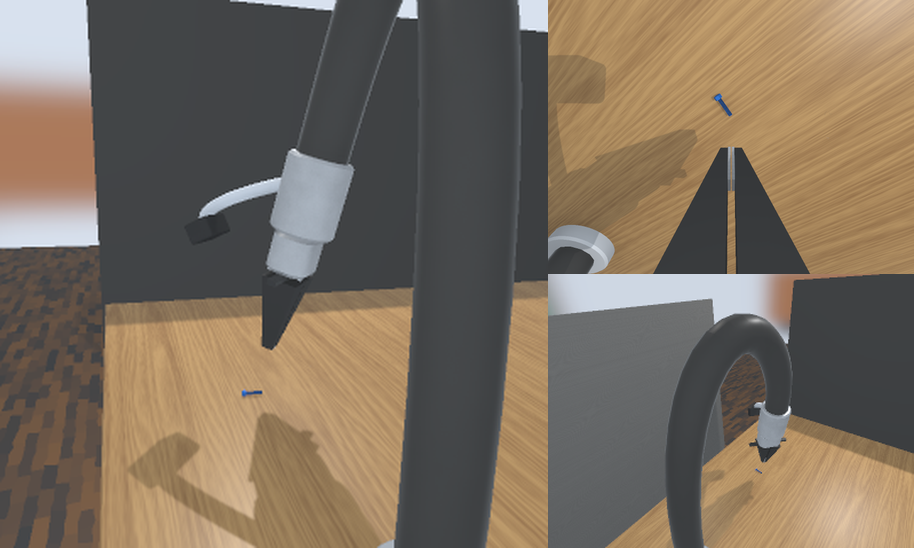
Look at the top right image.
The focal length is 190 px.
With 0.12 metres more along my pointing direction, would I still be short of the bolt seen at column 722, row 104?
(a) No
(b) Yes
(a) No
